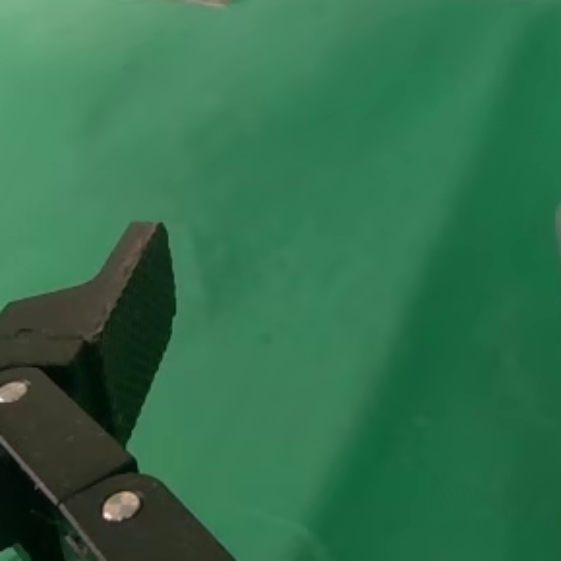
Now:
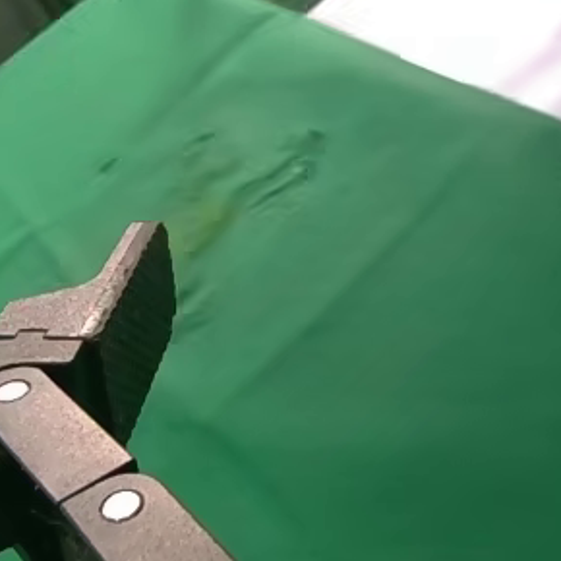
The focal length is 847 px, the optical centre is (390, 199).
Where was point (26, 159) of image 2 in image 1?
out of view
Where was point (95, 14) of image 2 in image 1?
out of view
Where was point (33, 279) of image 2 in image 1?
out of view
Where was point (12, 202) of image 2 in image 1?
out of view
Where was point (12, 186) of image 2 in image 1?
out of view
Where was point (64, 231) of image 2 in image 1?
out of view
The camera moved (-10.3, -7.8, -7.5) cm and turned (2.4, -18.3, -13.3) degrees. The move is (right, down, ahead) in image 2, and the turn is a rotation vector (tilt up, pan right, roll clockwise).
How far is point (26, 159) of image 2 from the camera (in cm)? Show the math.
Same point in image 1: out of view, so can't triangulate
Depth by eye ≈ 73.0 cm
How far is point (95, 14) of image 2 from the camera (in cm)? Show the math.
Same point in image 1: out of view, so can't triangulate
Depth by eye ≈ 87.1 cm
